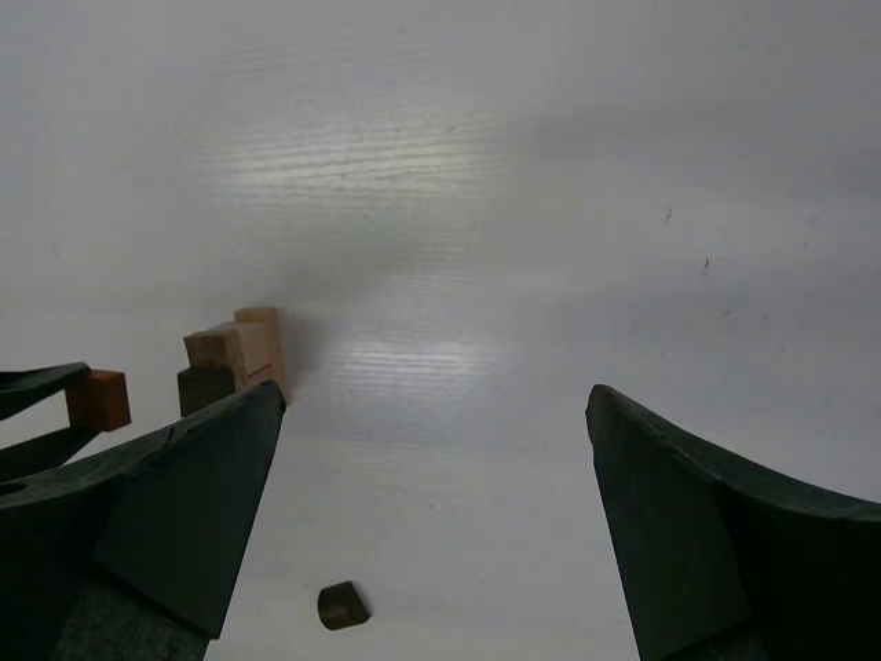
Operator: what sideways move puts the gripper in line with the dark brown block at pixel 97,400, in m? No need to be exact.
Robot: 0.18 meters left, approximately.
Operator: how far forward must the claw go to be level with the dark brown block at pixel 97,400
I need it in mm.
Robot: The dark brown block at pixel 97,400: 69 millimeters.
